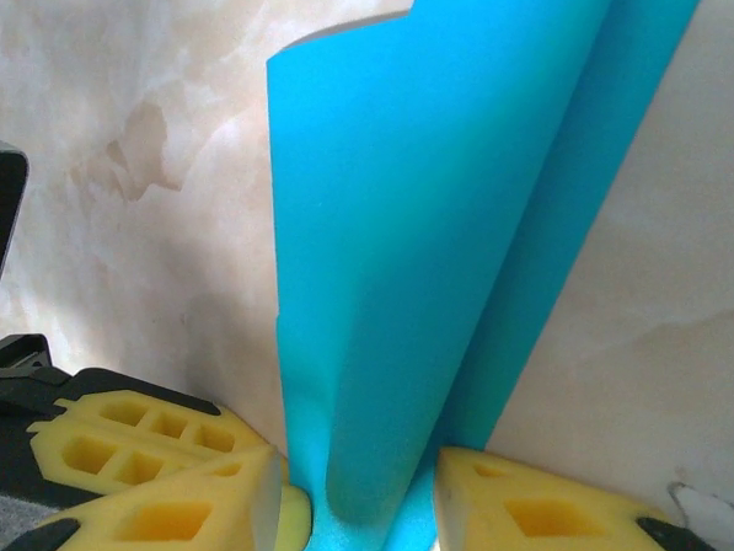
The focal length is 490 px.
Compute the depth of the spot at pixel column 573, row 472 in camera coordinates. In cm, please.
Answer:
Roughly 7.6 cm
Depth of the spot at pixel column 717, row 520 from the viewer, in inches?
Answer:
Roughly 2.5 in
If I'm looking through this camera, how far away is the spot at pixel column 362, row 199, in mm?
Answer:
Roughly 87 mm
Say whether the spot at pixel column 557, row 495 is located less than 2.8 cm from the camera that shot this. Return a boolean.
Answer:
False
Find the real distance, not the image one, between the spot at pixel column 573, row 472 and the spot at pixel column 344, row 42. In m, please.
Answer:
Roughly 0.082 m
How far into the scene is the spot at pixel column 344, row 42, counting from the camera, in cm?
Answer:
Roughly 8.7 cm
